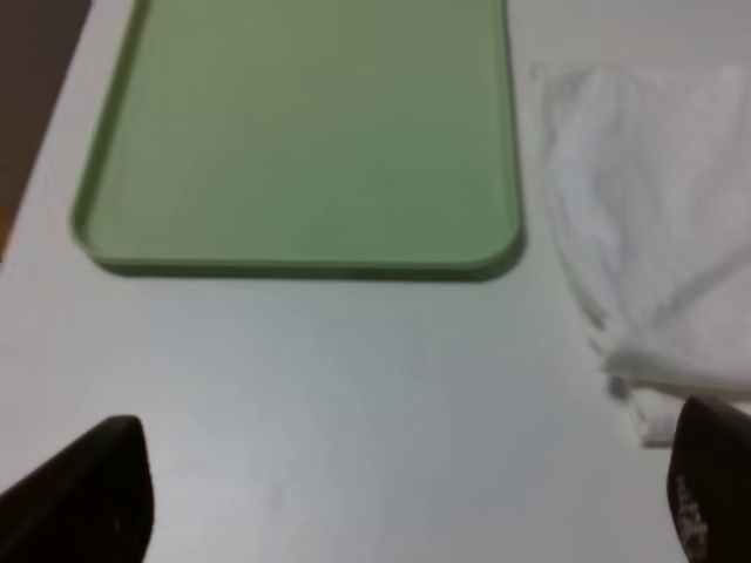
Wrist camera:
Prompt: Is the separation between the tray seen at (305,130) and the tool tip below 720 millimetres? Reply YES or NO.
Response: YES.

